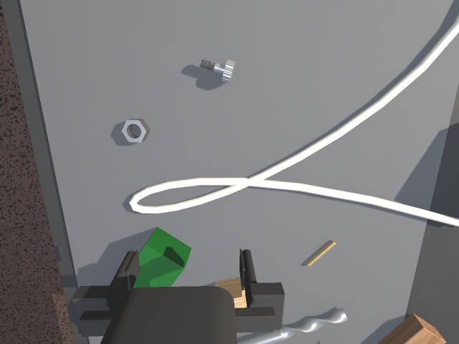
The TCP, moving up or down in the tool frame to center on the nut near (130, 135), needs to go 6.8 cm up.
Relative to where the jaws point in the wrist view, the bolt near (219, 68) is 11.4 cm up.
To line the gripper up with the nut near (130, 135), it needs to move 4.6 cm to the left.
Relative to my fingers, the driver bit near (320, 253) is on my right.
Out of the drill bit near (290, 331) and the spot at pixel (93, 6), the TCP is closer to the drill bit near (290, 331).
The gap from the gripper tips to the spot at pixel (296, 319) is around 14.2 cm.
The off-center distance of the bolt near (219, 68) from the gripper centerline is 2.0 cm to the right.
